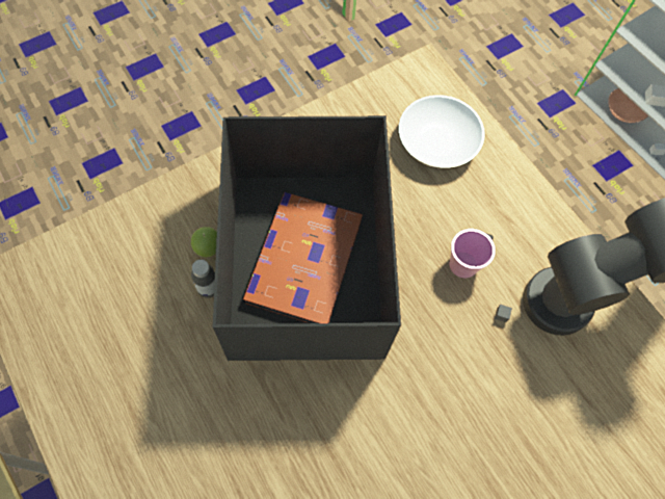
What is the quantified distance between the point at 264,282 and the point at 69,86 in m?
1.793

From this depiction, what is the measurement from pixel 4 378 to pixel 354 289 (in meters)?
1.453

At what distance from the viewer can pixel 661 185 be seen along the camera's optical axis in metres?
2.518

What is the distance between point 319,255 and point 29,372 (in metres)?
0.593

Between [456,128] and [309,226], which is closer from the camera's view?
[309,226]

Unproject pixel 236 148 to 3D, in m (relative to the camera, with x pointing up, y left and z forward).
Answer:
(0.200, 0.189, 1.270)

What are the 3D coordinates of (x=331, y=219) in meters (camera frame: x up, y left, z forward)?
(0.060, 0.001, 1.318)

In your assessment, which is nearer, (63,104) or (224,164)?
(224,164)

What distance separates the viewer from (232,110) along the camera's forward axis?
8.472ft

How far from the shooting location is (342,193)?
1.372m

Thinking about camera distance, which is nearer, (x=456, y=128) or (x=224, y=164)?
(x=224, y=164)

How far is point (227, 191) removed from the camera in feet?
3.930

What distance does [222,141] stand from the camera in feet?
3.801

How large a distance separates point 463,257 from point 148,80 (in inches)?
70.88

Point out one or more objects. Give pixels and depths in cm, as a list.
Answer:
- bottle (204, 279): 119.2 cm
- bowl (441, 131): 144.3 cm
- book (303, 260): 127.9 cm
- cup (471, 253): 132.2 cm

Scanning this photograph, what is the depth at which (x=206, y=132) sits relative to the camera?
8.322 ft

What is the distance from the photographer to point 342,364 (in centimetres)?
122.8

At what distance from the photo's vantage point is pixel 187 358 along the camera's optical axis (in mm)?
1220
